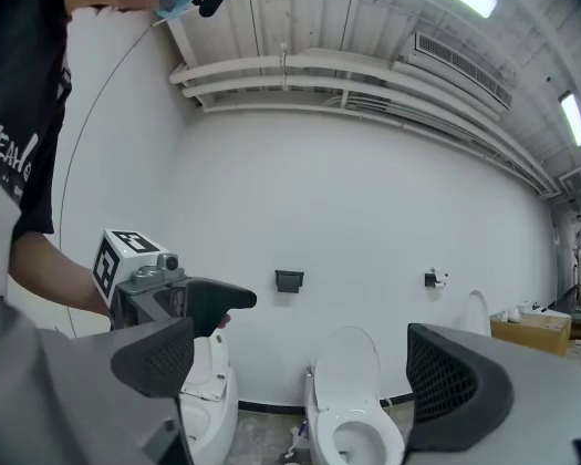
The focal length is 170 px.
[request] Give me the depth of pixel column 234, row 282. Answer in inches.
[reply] 43 inches
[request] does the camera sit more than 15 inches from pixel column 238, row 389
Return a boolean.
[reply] true
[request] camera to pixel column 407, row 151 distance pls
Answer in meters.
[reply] 1.35 meters
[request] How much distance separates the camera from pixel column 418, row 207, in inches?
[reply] 48 inches
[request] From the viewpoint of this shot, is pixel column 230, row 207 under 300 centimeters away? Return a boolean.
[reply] true
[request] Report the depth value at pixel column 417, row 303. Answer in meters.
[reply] 1.05 meters
